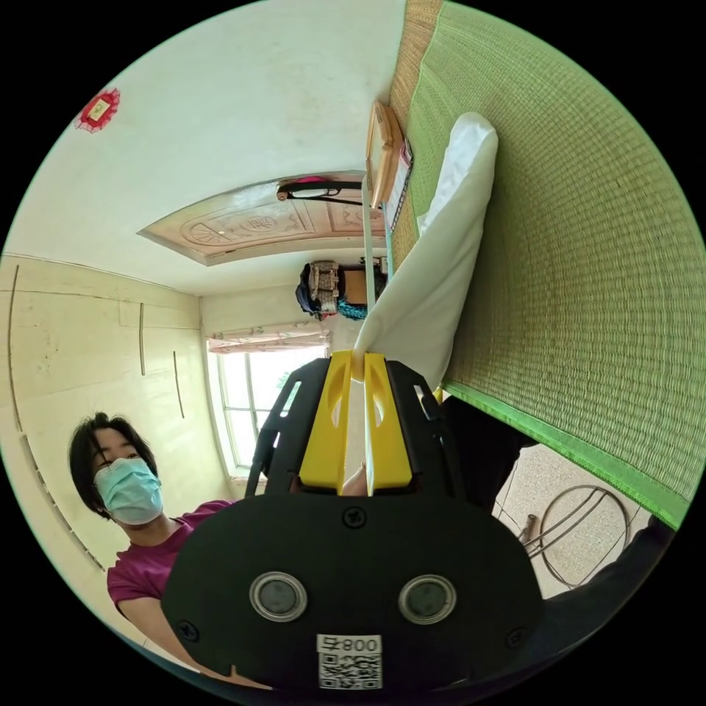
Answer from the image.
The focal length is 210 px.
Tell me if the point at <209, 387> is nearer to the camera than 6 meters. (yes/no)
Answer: yes
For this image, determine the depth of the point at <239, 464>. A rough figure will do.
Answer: approx. 3.6 meters
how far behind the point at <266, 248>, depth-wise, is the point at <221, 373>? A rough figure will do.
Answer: approx. 1.4 meters
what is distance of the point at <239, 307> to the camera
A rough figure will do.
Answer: approx. 2.8 meters
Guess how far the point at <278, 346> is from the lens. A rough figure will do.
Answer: approx. 2.9 meters
